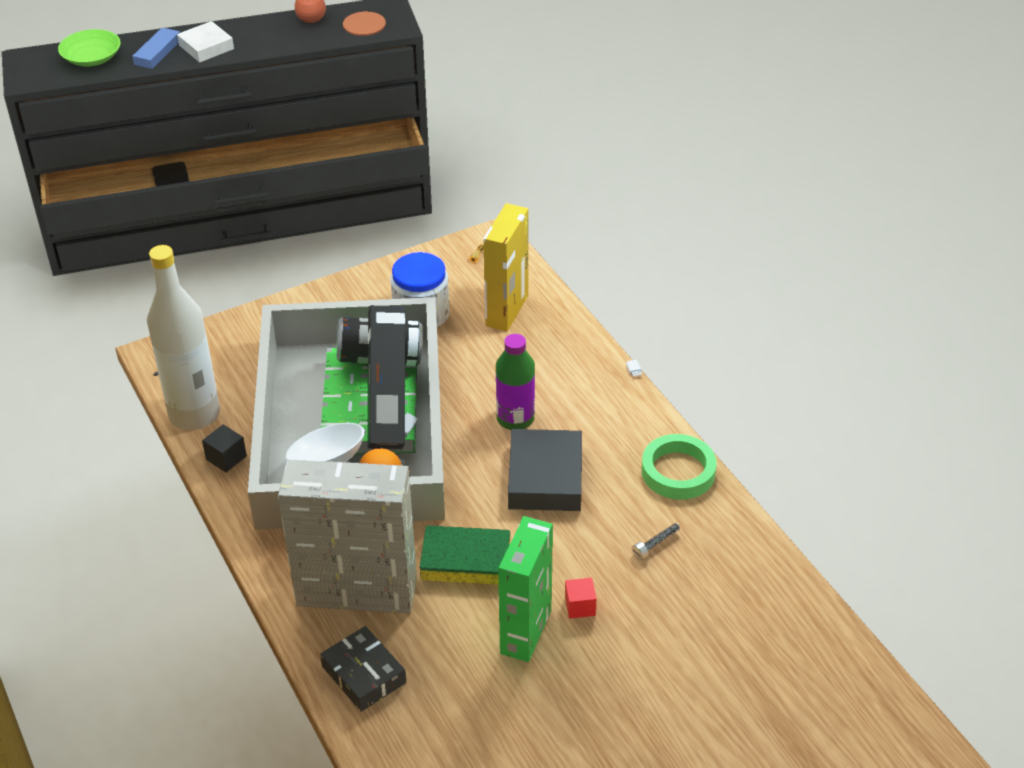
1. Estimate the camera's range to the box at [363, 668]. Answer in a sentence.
The box at [363, 668] sits 6.3 feet from the camera.
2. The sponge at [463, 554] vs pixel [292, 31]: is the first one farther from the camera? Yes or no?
No.
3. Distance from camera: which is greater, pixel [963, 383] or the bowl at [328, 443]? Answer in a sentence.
Depth comparison of pixel [963, 383] and the bowl at [328, 443]: the farther is pixel [963, 383].
